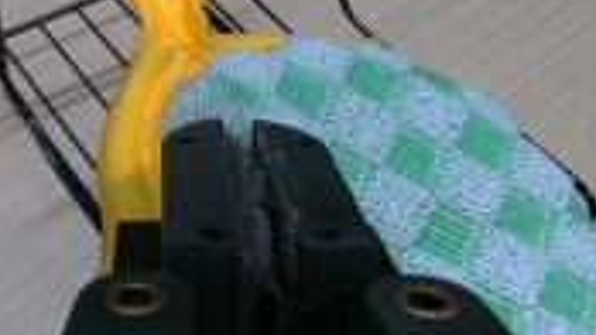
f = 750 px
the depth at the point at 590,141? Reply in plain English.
Looking through the camera, the point at 590,141 is about 35.9 centimeters away.
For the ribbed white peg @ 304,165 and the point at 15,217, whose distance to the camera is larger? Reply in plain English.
This photo doesn't show any ribbed white peg.
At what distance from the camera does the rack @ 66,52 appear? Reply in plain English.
The rack @ 66,52 sits 33.0 centimeters from the camera.
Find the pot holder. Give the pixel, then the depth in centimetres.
457,182, 14.7 centimeters
